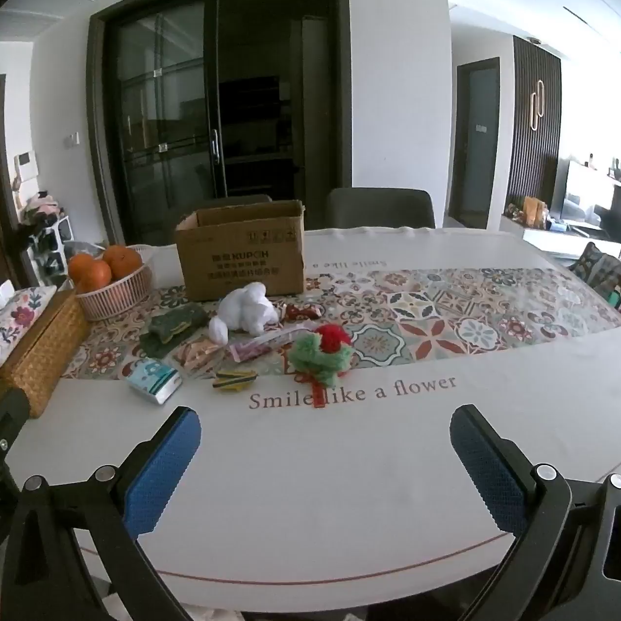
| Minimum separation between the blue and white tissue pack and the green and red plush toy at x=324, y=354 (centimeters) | 15.2 |
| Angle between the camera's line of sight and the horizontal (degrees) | 34 |
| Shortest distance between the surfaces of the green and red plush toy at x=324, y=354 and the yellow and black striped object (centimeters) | 4.7 |
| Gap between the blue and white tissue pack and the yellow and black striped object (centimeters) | 5.6 |
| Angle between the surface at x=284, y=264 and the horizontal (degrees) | 90 |
